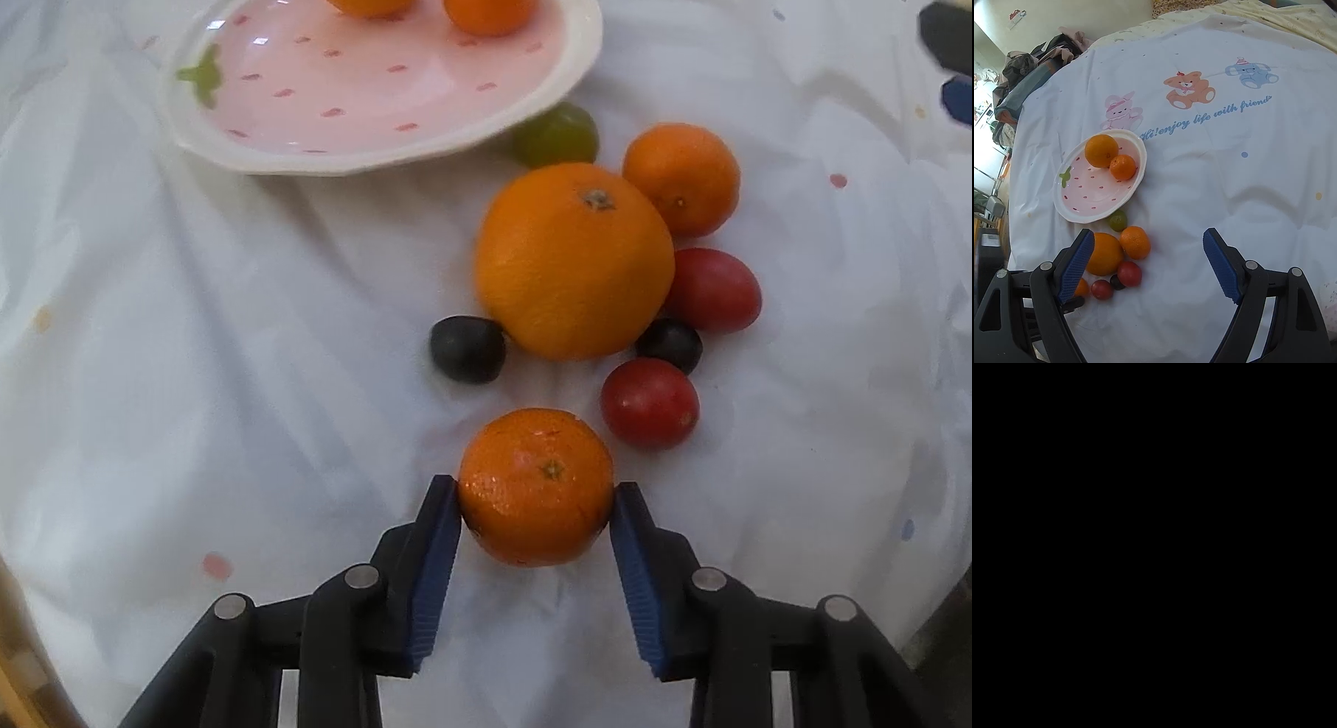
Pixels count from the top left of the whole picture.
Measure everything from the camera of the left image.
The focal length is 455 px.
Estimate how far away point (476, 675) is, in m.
0.12
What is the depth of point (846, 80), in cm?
19.2
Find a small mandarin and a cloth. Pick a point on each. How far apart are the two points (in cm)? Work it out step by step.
Small mandarin: at (537, 487), depth ≈ 10.4 cm
Cloth: at (161, 349), depth ≈ 11.5 cm
Offset across the image ≈ 13.1 cm
Depth offset = 11.5 - 10.4 = 1.1 cm
Distance = √(offset across the image² + depth offset²) = √(13.1² + 1.1²) = 13.1 cm
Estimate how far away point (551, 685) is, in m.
0.12
